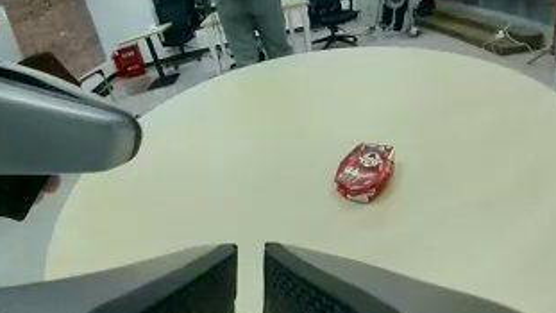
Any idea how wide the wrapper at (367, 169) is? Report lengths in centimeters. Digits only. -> 7.2
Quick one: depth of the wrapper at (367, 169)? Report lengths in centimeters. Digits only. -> 34.0
